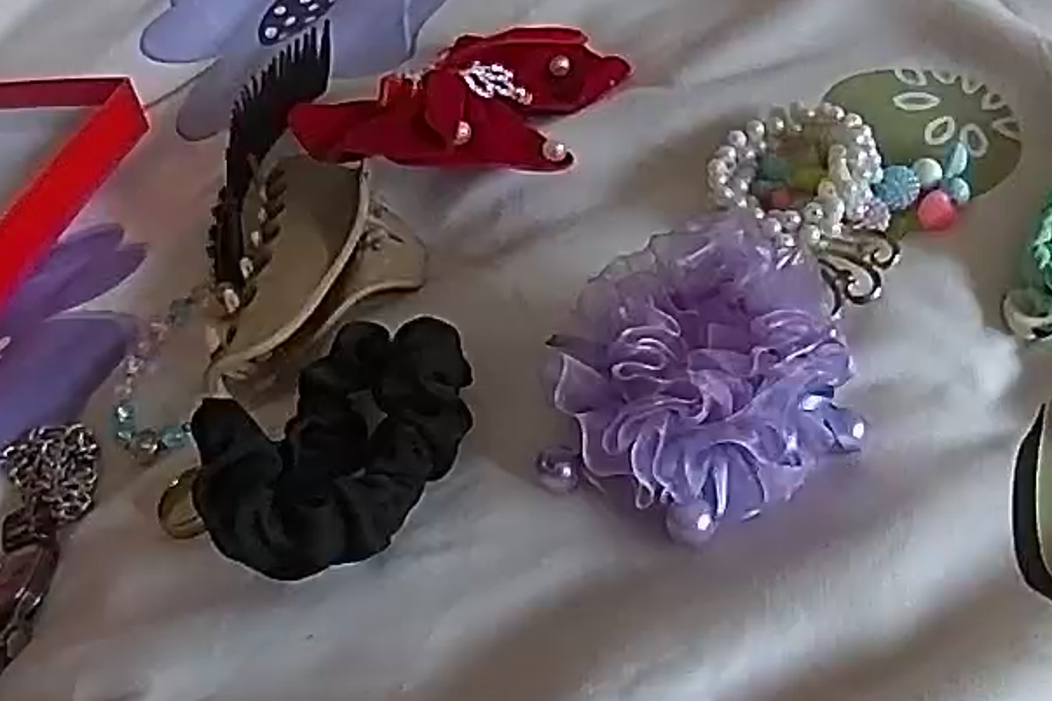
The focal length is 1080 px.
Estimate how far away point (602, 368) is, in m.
0.257
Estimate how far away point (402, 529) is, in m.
0.266
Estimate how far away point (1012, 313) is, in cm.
27.4
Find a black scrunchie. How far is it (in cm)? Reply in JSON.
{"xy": [375, 428], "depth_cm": 27.2}
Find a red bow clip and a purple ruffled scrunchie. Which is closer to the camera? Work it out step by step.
Red bow clip: at (482, 98), depth ≈ 34.7 cm
Purple ruffled scrunchie: at (705, 358), depth ≈ 24.6 cm
Depths: 24.6 < 34.7
Closer to the camera: purple ruffled scrunchie
